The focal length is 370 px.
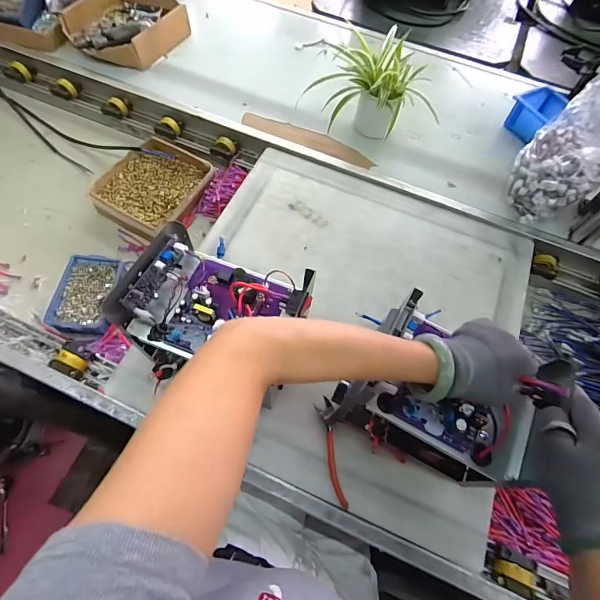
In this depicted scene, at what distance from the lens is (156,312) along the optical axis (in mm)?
505

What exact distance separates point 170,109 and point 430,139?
622mm

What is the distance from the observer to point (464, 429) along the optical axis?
0.413 metres

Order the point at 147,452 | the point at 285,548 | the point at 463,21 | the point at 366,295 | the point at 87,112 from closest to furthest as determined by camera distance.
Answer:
the point at 147,452
the point at 285,548
the point at 366,295
the point at 87,112
the point at 463,21

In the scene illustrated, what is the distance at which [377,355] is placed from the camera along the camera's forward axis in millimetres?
353

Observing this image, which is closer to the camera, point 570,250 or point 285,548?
point 285,548

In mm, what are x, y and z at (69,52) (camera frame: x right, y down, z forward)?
(-568, -611, 913)

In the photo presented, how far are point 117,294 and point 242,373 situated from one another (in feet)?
0.810

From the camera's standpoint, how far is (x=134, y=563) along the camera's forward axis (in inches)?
6.79

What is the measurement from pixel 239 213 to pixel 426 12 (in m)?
0.914

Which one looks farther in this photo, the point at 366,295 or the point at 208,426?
the point at 366,295

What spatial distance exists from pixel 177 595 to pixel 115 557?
38 mm

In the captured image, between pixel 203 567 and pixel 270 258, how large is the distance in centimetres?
53.2

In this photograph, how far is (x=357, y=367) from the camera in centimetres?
35.0

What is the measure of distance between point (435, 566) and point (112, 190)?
34.85 inches

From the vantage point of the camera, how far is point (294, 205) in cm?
76.0

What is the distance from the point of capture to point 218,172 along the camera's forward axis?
0.851 m

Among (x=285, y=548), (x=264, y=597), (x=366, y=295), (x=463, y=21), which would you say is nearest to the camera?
(x=264, y=597)

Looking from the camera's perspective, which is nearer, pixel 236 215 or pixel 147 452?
pixel 147 452

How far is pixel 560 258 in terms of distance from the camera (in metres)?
0.768

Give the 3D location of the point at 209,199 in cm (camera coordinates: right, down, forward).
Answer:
(-19.9, -22.2, 81.8)

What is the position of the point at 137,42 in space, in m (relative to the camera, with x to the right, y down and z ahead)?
(-0.382, -0.606, 0.870)

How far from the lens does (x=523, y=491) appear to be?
59.0cm
